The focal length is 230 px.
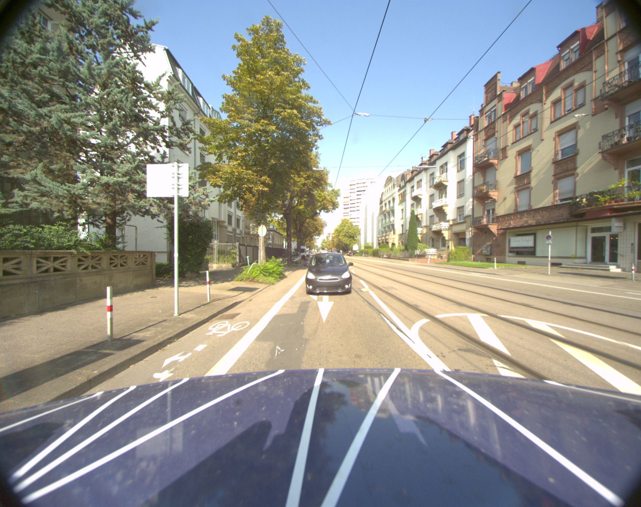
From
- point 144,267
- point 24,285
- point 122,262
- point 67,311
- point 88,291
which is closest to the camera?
point 24,285

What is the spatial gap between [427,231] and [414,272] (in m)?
26.0

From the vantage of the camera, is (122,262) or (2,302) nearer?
(2,302)

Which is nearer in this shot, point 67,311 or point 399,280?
point 67,311

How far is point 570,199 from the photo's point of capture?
18.6 meters

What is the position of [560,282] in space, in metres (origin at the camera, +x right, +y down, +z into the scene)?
(13.16, 1.44, 12.43)

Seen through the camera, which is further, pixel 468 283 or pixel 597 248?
pixel 597 248

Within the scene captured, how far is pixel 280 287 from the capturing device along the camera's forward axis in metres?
10.7

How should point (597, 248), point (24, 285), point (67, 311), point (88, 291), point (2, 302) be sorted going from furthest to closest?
point (597, 248) → point (88, 291) → point (67, 311) → point (24, 285) → point (2, 302)

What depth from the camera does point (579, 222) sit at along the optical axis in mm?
16250

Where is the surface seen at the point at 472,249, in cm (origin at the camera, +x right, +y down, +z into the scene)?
(1852, -77, 2769)

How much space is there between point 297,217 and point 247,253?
1247cm

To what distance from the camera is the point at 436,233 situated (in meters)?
34.7

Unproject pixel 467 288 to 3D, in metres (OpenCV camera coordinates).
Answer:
(6.16, 1.37, 9.52)

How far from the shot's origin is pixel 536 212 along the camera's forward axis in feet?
65.0

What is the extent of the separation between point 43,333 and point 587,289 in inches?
746

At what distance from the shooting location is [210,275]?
1386cm

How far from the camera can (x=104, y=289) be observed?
684cm

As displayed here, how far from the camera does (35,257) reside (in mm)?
5450

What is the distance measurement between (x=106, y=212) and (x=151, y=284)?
134 inches

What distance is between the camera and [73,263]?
5989 millimetres

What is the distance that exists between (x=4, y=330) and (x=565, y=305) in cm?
1368

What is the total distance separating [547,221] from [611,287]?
1092cm
